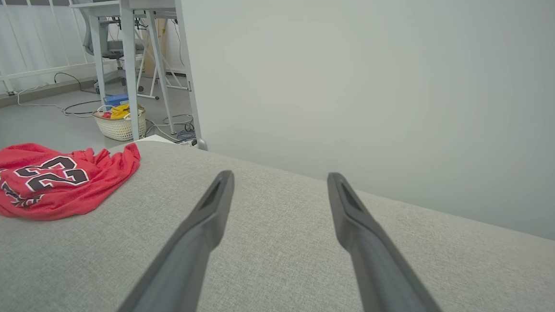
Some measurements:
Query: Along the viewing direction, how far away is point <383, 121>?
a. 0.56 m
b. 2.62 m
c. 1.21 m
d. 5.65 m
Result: a. 0.56 m
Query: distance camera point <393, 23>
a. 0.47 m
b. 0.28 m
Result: a. 0.47 m
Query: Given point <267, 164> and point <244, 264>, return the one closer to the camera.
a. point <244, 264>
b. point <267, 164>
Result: a. point <244, 264>
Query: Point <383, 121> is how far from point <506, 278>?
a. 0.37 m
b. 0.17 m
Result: a. 0.37 m
